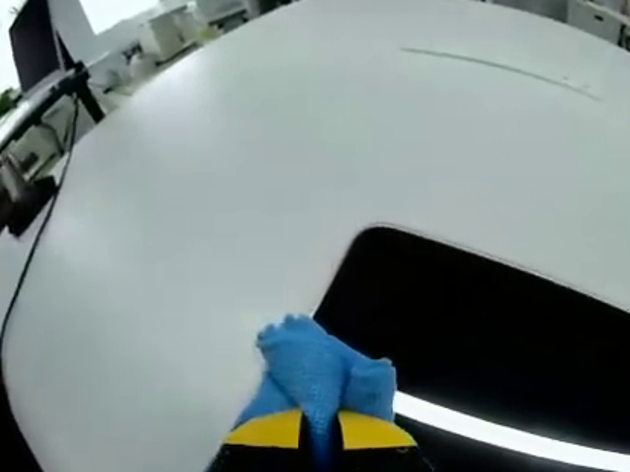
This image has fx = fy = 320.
Which sits in front relative to the camera, the white table @ (256, 156) or the bunched blue cleaning cloth @ (312, 366)?
The bunched blue cleaning cloth.
Straight-line distance, the surface at (519, 264) to the bunched blue cleaning cloth @ (312, 366) in cm? A rough figure will do.
13 centimetres.
Is it the case that the surface at (165, 99) lies farther from the camera than the surface at (519, 264)?
Yep.
How far is the surface at (85, 242) from me, looking through this camera in cm? A rough figure will do.
24 centimetres.
